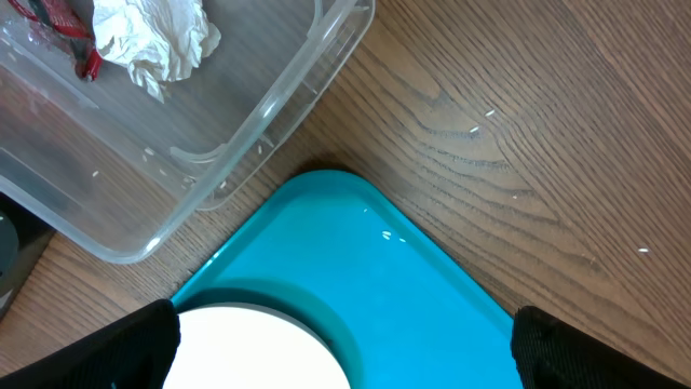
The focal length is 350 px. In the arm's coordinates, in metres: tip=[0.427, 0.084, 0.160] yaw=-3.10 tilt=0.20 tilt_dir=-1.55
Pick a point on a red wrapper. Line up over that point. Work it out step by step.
Red wrapper: at (66, 19)
Spot straight below the gripper: (345, 186)
Offset right in the picture ~ -0.177 m
Offset up in the picture ~ 0.107 m
Picture right, in the arm's axes = (cos(yaw), sin(yaw)) = (cos(-3.10), sin(-3.10)) = (-0.999, -0.042)
Picture up, in the arm's axes = (-sin(yaw), cos(yaw)) = (0.042, -0.999)
Move = offset right * picture right + offset up * picture up = -0.177 * (-0.999, -0.042) + 0.107 * (0.042, -0.999) = (0.181, -0.099) m
Goal = tip + move = (0.427, 0.084) + (0.181, -0.099) = (0.608, -0.015) m
Length of the move = sqrt(0.181**2 + (-0.099)**2) = 0.206 m
Lined up to begin with (within 0.02 m)? 0.206 >= 0.02, so no
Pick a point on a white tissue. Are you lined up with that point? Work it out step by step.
White tissue: at (157, 36)
Spot straight below the gripper: (345, 186)
Offset right in the picture ~ -0.102 m
Offset up in the picture ~ 0.092 m
Picture right, in the arm's axes = (cos(yaw), sin(yaw)) = (cos(-3.10), sin(-3.10)) = (-0.999, -0.042)
Picture up, in the arm's axes = (-sin(yaw), cos(yaw)) = (0.042, -0.999)
Move = offset right * picture right + offset up * picture up = -0.102 * (-0.999, -0.042) + 0.092 * (0.042, -0.999) = (0.106, -0.088) m
Goal = tip + move = (0.427, 0.084) + (0.106, -0.088) = (0.533, -0.004) m
Length of the move = sqrt(0.106**2 + (-0.088)**2) = 0.138 m
Lined up (within 0.02 m)? 0.138 >= 0.02, so no
